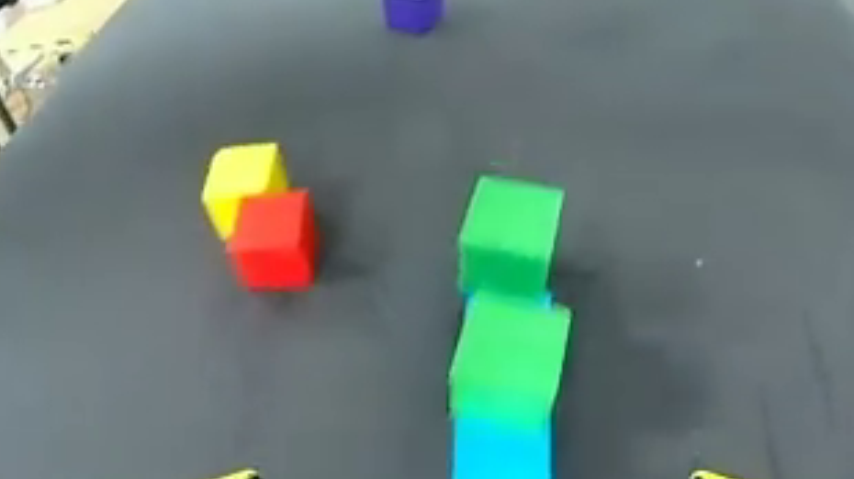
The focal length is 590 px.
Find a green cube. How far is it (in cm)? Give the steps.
Location: (508, 367)
Edges: (456, 353), (559, 371)
Span in pixels = √((559 − 456)² + (371 − 353)²) = 105 px
Real span ≈ 2.9 cm
Depth = focal length × real span / span in pixels = 590 × 2.9 / 105 = 16.3 cm
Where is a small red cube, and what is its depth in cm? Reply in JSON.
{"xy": [274, 243], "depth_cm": 22.0}
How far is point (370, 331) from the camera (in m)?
0.232
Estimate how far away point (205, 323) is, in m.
0.229
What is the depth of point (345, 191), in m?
0.276
